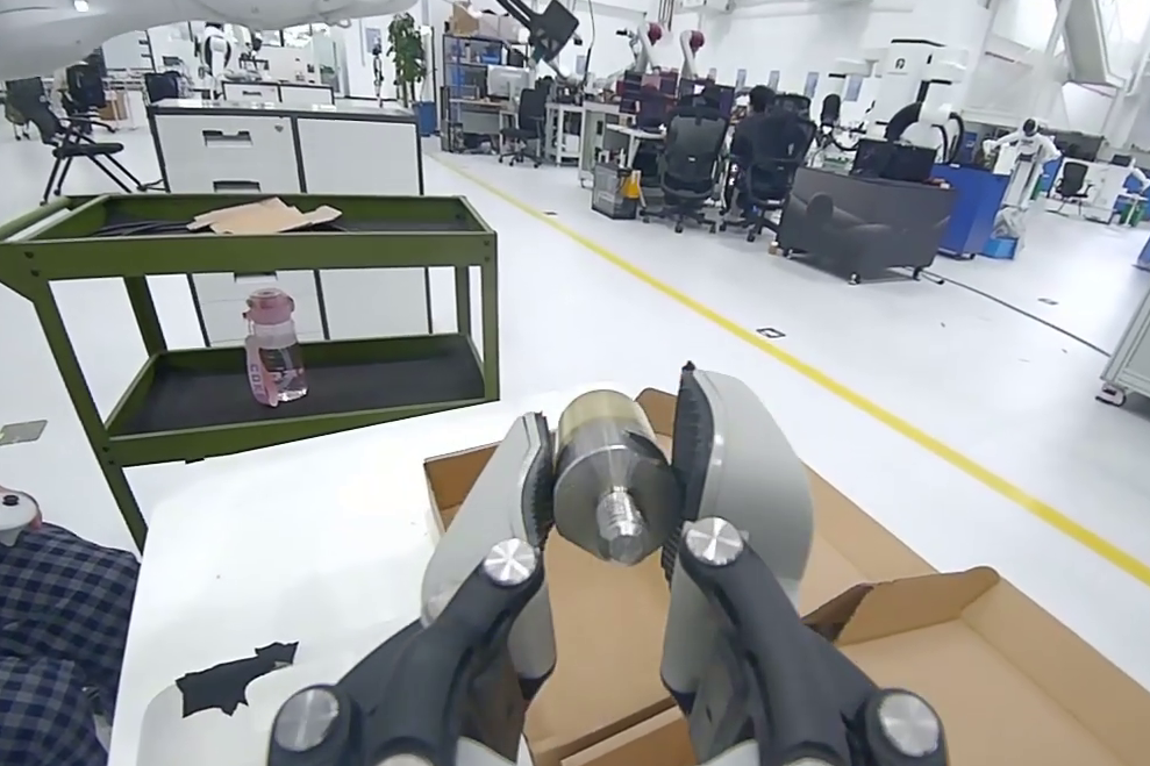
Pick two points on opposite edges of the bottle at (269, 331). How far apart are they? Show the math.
True size ≈ 21.7 cm
Edge pixels: (262, 287), (281, 402)
Apparent size = √((281 - 262)² + (402 - 287)²) = 117 px
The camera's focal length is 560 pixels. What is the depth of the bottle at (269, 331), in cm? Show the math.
Distance = focal length · true size / apparent size = 560 · 21.7 / 117 = 103.9 cm
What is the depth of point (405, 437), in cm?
69.6
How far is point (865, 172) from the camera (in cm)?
367.5
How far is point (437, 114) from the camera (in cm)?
531.1
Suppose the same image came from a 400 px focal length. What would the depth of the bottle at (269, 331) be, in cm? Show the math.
Distance = focal length · true size / apparent size = 400 · 21.7 / 117 = 74.2 cm
